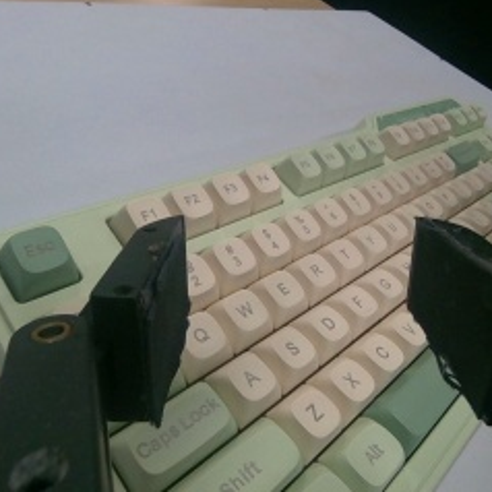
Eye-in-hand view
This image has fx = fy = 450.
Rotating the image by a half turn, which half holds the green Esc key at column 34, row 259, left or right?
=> right
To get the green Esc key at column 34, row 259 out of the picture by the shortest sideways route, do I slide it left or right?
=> left
